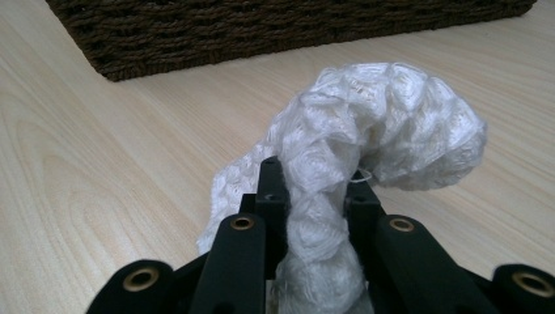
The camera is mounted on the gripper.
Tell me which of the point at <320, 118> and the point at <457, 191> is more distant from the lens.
Measured from the camera, the farther of the point at <320, 118> and the point at <457, 191> is the point at <457, 191>.
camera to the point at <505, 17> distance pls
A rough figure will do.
From the viewpoint of this photo, the point at <505, 17> is 26 cm away.
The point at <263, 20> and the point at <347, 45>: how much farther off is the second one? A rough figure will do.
The additional distance from the camera to the point at <347, 45>, beyond the point at <263, 20>, is 3 cm.
